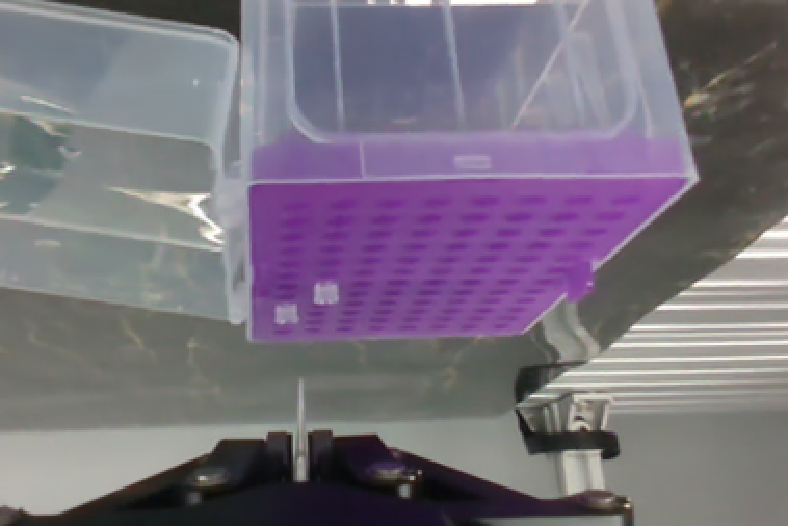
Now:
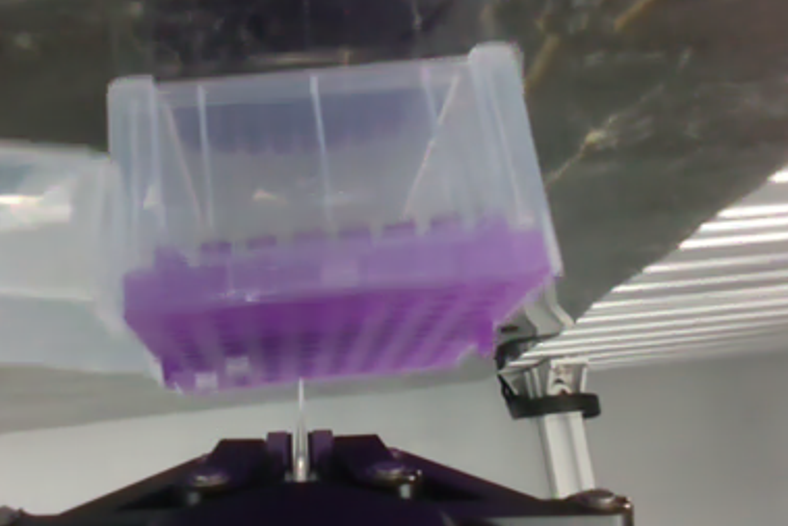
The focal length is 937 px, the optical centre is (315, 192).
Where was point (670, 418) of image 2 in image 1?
[682, 472]
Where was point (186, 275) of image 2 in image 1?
[317, 152]
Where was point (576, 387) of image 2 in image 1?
[597, 425]
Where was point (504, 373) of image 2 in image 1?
[522, 408]
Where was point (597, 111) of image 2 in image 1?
[705, 67]
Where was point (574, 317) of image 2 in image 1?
[606, 341]
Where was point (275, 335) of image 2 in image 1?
[380, 246]
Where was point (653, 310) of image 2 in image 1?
[689, 340]
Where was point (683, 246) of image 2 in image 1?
[739, 256]
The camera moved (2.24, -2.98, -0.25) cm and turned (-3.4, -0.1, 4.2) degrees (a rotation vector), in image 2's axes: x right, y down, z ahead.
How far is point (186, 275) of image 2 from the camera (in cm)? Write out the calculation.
Same point in image 1: (317, 152)
Lens distortion: small
Corrected for the turn = (317, 152) rotated by (3.4, 0.1, -4.2) degrees = (314, 96)
Shift in y = 96 - 275 = -179 px
Pixels from centre = 96 - 192 = -96 px
Depth = (focal length * move down - pixels from centre * move ahead) / shift = (937 * (-2.98) - (-96) * (-0.25)) / (-179) = (-2792.26 - 24) / (-179) = -2816.26 / (-179) = 15.7 cm
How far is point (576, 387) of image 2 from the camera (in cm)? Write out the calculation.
Same point in image 1: (597, 425)
Lens distortion: small
Corrected for the turn = (597, 425) rotated by (3.4, 0.1, -4.2) degrees = (609, 346)
Shift in y = 346 - 387 = -41 px
Pixels from centre = 346 - 192 = 154 px
Depth = (focal length * move down - pixels from centre * move ahead) / shift = (937 * (-2.98) - 154 * (-0.25)) / (-41) = (-2792.26 - (-38.5)) / (-41) = -2753.76 / (-41) = 67.2 cm
